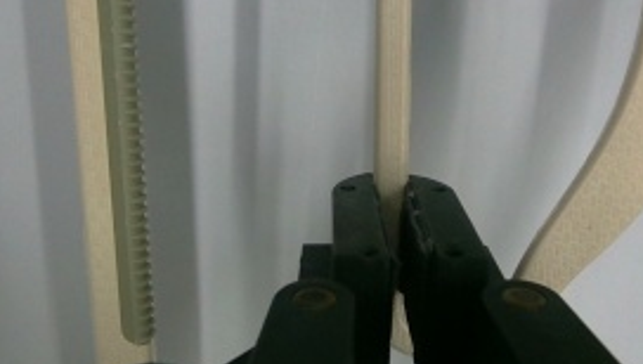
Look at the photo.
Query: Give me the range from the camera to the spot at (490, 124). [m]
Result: 0.154 m.
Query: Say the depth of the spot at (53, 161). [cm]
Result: 12.7 cm.
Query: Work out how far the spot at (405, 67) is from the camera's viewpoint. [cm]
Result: 8.7 cm.
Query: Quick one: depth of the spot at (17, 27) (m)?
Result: 0.120 m.
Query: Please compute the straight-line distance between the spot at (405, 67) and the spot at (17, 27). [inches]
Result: 3.6 in.
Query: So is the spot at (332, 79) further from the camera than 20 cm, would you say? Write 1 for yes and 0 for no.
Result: 0
